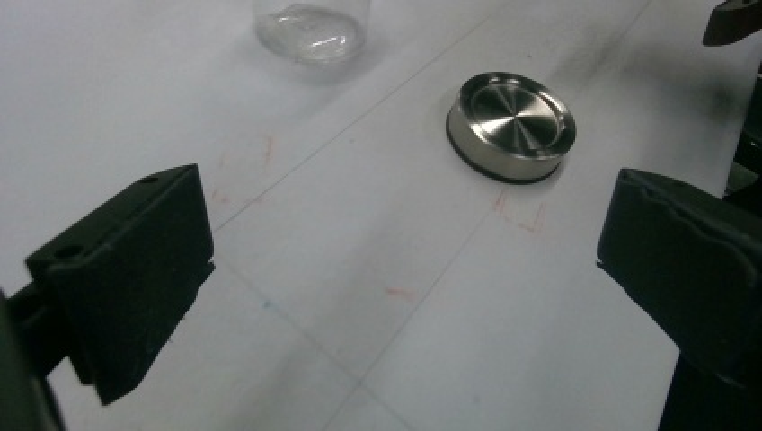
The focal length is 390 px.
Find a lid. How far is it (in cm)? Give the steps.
Location: (511, 126)
Opposite edges: (457, 101), (565, 155)
Apparent size = √((565 − 457)² + (155 − 101)²) = 121 px
True size ≈ 6.6 cm
Distance = focal length × true size / apparent size = 390 × 6.6 / 121 = 21.3 cm
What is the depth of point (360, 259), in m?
0.180
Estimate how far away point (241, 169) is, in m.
0.197
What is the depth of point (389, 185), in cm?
20.6
